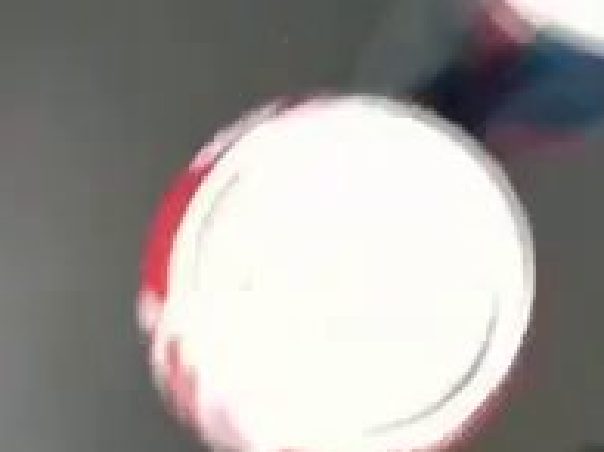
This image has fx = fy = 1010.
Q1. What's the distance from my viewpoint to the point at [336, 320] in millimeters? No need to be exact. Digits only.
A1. 148

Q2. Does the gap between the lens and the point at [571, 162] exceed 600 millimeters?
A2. nope

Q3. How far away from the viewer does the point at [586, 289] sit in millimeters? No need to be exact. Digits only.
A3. 279

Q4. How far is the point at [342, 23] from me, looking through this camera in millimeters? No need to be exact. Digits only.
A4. 286

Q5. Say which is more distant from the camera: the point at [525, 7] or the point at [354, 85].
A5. point at [354, 85]

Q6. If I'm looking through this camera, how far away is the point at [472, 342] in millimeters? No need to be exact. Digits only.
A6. 149

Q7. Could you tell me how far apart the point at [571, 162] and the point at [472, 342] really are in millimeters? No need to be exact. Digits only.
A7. 148

